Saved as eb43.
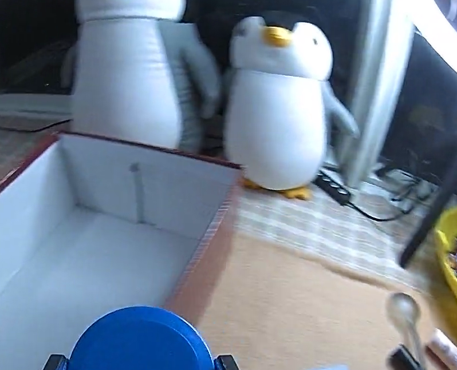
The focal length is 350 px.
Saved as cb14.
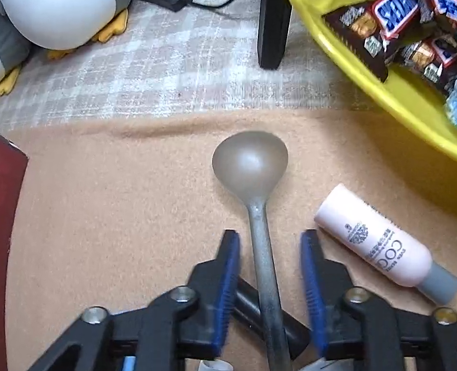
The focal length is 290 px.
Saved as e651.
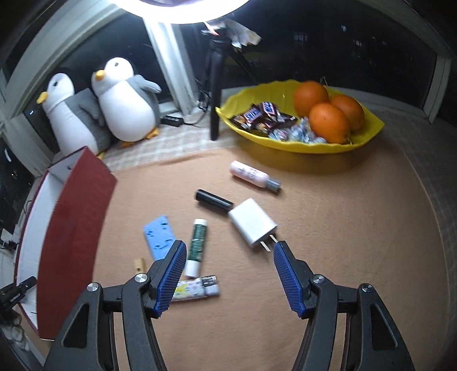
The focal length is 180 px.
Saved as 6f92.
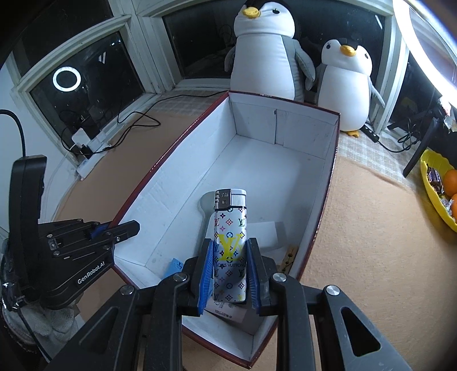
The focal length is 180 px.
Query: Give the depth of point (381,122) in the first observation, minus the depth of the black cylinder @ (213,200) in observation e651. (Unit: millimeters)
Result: 198 mm
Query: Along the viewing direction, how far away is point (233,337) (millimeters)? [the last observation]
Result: 133 mm
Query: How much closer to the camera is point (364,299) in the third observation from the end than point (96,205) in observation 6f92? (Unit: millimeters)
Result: 243 mm
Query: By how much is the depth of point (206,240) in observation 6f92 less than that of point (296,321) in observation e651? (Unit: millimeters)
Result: 32 mm
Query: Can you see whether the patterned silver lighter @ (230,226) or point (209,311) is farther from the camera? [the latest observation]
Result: point (209,311)
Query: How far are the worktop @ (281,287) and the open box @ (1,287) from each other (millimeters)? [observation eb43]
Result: 272 mm
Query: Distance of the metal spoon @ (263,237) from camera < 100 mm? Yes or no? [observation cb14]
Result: no
